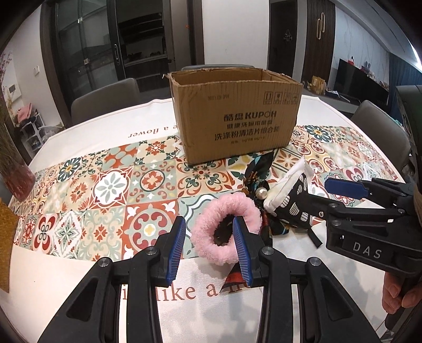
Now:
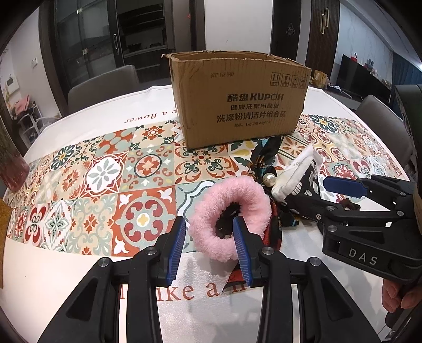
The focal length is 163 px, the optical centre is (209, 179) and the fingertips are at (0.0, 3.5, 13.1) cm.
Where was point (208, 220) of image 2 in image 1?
[207, 231]
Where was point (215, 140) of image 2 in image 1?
[213, 156]
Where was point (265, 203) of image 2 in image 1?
[256, 215]
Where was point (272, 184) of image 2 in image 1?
[264, 197]
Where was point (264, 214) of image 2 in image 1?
[254, 225]
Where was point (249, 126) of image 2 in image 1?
[245, 142]
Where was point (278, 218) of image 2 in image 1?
[269, 227]
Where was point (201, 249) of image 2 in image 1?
[201, 255]
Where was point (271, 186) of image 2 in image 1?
[263, 199]
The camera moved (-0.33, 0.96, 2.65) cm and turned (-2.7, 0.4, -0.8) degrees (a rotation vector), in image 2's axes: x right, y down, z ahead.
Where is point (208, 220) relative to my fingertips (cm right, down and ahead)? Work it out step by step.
Match in image 1: (207, 231)
Lens distortion: small
Corrected for the turn = (207, 231) rotated by (2.7, -0.4, 0.8) degrees = (205, 223)
Shift in x = 205 - 208 = -3 px, too small to triangulate
Depth by eye: about 13.9 cm
Right of the camera = (x - centre x) * depth / focal length = (208 - 209) * 13.9 / 163 = -0.1 cm
Down from the camera = (y - centre y) * depth / focal length = (220 - 179) * 13.9 / 163 = 3.5 cm
Offset = (right, down, depth) - fingertips = (-0.1, 3.5, 13.9) - (0.0, 3.5, 13.1) = (-0.1, 0.0, 0.8) cm
If I closed now, would that point be between the fingertips? maybe
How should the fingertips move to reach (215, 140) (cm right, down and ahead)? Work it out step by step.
Match in image 1: (213, 156)
Lens distortion: small
Corrected for the turn = (213, 156) rotated by (2.7, -0.4, 0.8) degrees = (212, 148)
Shift in y = 148 - 140 = 8 px, too small to triangulate
Depth by eye: about 27.1 cm
Right of the camera: about 1.1 cm
Down from the camera: about -6.6 cm
Offset = (right, down, depth) - fingertips = (1.1, -6.6, 27.1) - (0.0, 3.5, 13.1) = (1.1, -10.1, 14.0) cm
If I closed now, would that point be between the fingertips? no
